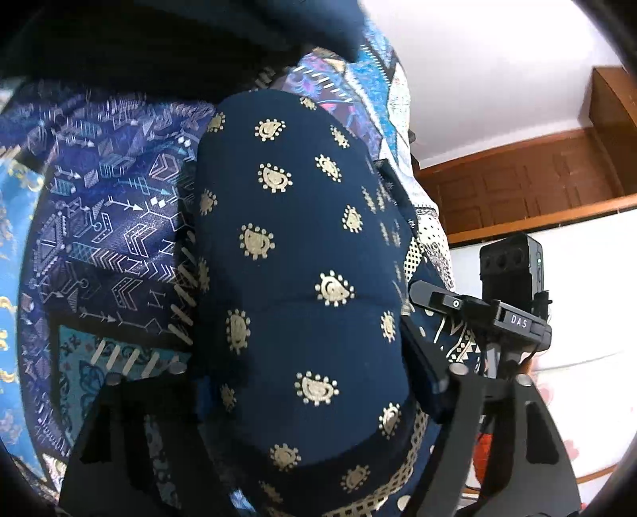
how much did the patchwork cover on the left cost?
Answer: i can't tell its price from a photo.
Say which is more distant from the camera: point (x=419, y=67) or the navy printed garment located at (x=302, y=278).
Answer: Point (x=419, y=67) sits farther back.
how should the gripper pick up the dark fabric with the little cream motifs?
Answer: pinch a fold gently and lift slowly
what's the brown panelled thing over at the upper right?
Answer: wooden furniture or woodwork
